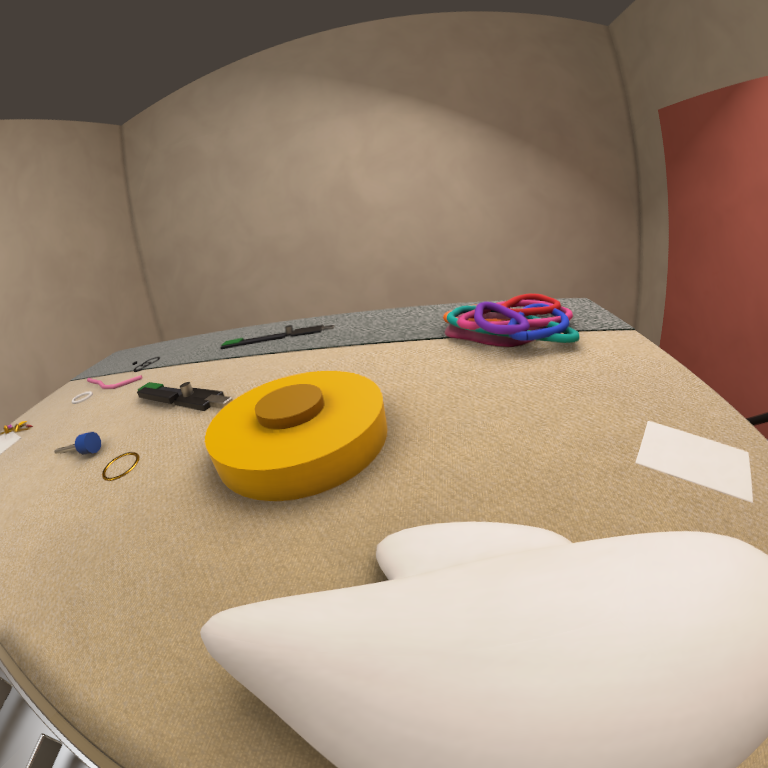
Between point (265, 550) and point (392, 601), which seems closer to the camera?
point (392, 601)

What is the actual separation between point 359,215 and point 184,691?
234.4 cm

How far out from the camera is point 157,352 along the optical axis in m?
1.03

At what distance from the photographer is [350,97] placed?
5.564 ft

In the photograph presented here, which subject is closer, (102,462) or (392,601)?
(392,601)

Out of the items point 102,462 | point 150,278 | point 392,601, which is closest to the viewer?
point 392,601

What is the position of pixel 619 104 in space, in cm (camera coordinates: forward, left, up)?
(139.8, -160.9, 191.0)

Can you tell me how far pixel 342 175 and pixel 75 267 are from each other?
207.3 centimetres

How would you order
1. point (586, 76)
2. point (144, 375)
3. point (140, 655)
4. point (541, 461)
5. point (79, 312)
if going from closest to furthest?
point (140, 655)
point (541, 461)
point (144, 375)
point (586, 76)
point (79, 312)

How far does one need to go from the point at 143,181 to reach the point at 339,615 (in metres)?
3.32

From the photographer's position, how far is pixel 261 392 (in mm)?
496

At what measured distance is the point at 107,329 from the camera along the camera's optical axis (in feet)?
6.80

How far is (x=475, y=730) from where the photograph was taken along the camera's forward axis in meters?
0.06

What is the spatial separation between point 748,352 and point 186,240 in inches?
142.70

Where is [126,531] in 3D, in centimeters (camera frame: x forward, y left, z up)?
(30.4, 30.7, -17.6)

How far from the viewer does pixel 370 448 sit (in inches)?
15.07

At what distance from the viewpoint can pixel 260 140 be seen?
6.167 feet

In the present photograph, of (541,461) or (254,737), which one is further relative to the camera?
(541,461)

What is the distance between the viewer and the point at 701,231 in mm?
1104

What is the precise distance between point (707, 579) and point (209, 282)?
2.92 m

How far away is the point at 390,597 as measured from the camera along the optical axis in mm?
125

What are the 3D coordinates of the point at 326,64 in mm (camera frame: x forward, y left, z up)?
(1581, 385, 2141)

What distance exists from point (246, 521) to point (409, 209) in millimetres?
2142
